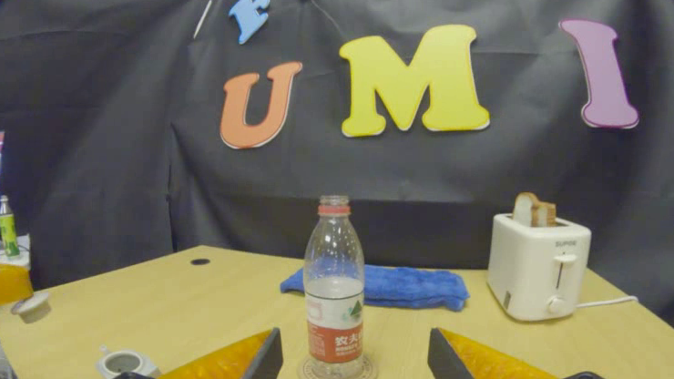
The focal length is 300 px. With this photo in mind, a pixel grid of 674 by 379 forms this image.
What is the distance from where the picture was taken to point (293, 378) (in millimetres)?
256

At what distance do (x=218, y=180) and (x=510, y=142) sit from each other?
81.4cm

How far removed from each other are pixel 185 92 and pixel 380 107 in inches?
33.45

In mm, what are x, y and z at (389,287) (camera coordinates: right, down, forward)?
(90, 194, 479)

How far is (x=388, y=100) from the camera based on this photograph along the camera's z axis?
63.4cm

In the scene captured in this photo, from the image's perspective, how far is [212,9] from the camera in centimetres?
108.8

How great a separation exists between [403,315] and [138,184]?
3.372ft

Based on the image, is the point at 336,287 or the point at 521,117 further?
the point at 521,117

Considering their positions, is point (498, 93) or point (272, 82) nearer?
point (498, 93)

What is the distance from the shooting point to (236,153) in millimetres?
850

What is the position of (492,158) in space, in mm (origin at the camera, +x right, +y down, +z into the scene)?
(302, -74, 515)

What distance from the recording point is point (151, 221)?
962mm

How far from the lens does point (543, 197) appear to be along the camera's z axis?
1.536ft

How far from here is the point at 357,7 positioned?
2.290 feet

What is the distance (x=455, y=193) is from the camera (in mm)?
554

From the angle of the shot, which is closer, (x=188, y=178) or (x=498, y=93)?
(x=498, y=93)

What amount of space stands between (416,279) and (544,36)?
2.151 feet

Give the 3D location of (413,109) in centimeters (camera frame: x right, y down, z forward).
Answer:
(16.3, -19.9, 60.3)

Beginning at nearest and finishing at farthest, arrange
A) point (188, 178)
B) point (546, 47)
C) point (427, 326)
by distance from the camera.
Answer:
point (427, 326)
point (546, 47)
point (188, 178)

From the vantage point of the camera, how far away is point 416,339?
1.090 feet

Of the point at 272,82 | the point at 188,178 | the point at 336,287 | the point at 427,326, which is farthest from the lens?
the point at 188,178

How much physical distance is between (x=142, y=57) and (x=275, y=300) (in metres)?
1.19

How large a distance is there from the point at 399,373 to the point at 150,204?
106.8 centimetres
